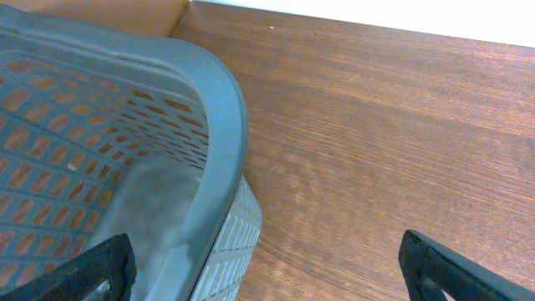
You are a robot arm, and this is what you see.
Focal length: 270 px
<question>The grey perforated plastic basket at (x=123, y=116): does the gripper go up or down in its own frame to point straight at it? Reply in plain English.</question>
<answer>In the gripper's frame, the vertical direction toward the grey perforated plastic basket at (x=123, y=116) is down.</answer>
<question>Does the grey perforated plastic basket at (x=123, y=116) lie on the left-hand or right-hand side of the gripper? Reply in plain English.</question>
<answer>To grasp the grey perforated plastic basket, the jaws have to slide left.</answer>
